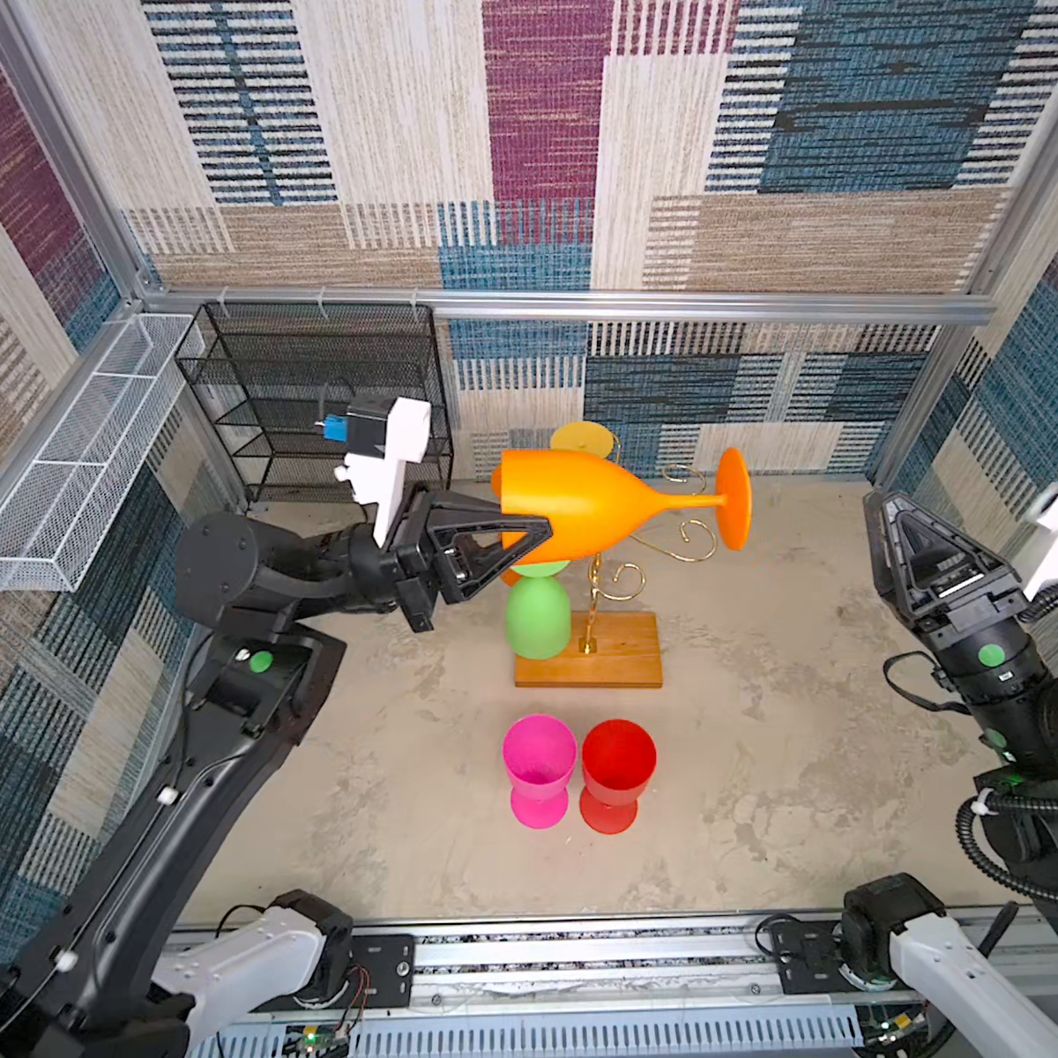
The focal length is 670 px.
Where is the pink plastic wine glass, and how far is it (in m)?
(540, 751), 0.816 m
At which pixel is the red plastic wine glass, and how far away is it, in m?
(619, 756), 0.780 m
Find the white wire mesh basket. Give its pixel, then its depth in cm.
(45, 536), 71.3 cm
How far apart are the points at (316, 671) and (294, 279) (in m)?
0.711
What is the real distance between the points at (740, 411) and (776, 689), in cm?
49.0
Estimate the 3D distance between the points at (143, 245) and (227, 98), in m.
0.249
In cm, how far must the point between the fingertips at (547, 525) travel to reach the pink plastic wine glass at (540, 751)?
45.1
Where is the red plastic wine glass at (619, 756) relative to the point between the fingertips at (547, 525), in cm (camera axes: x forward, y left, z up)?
32.9, -8.9, -25.7
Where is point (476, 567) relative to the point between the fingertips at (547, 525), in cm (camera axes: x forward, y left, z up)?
1.6, 5.0, -2.9
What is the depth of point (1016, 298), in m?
0.918
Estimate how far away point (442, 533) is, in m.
0.431
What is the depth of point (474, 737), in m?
0.931
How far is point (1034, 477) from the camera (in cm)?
89.4
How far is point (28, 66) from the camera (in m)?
0.726
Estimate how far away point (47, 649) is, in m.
0.776
